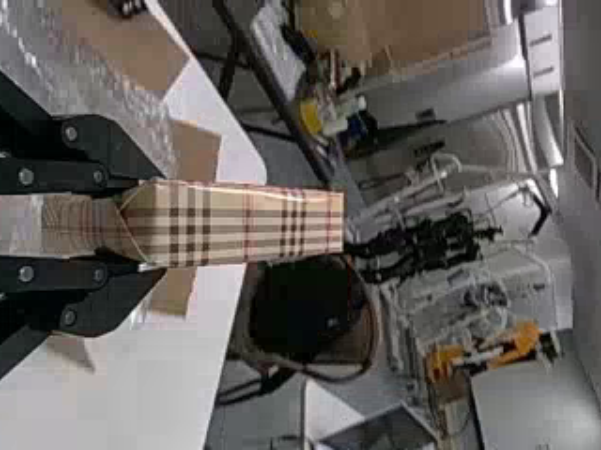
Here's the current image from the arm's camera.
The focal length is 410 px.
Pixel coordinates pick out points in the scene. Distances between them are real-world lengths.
Question: how far pixel column 431, row 49 from pixel column 562, row 150
Answer: Best guess: 2.98 metres.

Question: Checking: how far is pixel column 288, row 21 from pixel column 429, row 122?
Answer: Around 3.70 metres, point to point.

Question: At what distance from the camera does pixel column 288, row 21 appear?
Answer: Pixel column 288, row 21 sits about 1.51 metres away.

Question: Need the camera-distance difference: pixel column 429, row 122 minus pixel column 263, row 59.
Answer: Estimated 3.57 metres.

Question: How far from pixel column 263, row 59 is pixel column 260, row 49?
Answer: Close to 0.03 metres.

